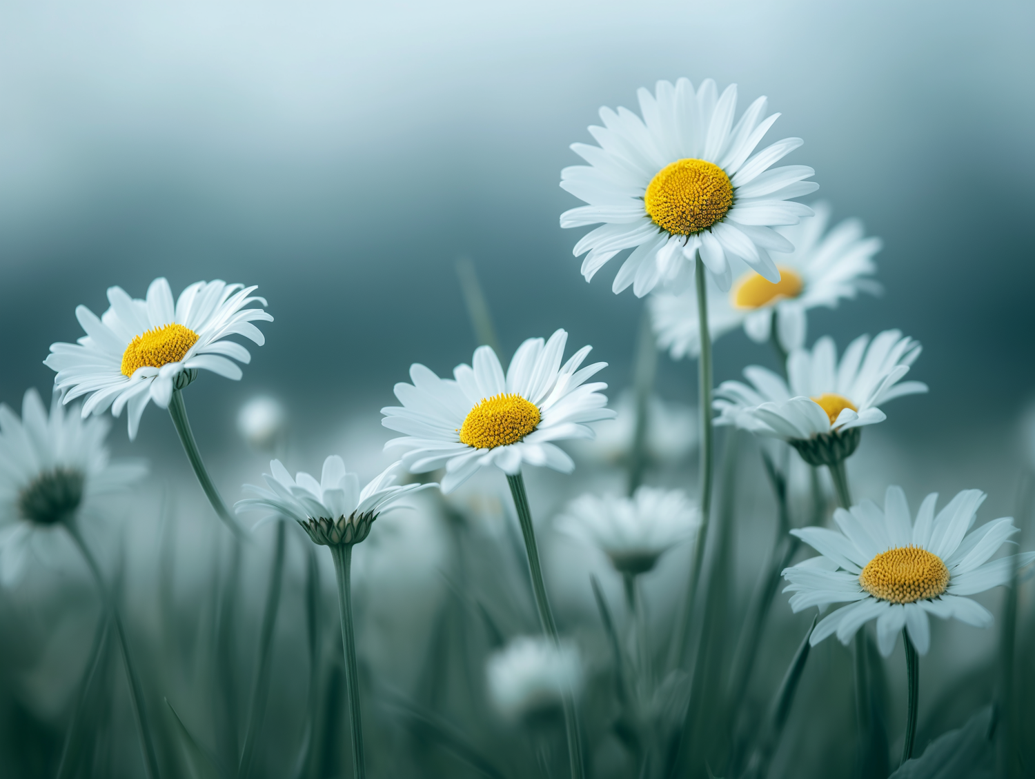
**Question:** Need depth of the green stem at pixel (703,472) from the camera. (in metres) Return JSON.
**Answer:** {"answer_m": 0.203}

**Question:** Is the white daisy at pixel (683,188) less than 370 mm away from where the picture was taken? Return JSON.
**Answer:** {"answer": true}

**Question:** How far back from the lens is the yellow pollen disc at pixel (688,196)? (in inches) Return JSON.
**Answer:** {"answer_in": 7.9}

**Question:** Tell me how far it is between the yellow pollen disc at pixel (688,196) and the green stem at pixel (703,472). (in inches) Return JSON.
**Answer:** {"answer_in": 2.1}

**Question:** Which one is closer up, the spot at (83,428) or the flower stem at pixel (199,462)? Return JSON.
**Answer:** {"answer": "flower stem at pixel (199,462)"}

